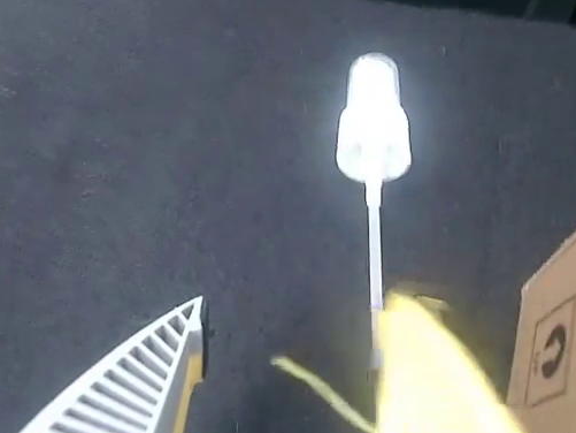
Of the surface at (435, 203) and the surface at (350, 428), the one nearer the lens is the surface at (350, 428).
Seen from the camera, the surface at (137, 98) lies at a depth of 0.212 meters.
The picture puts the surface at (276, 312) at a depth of 0.169 meters.
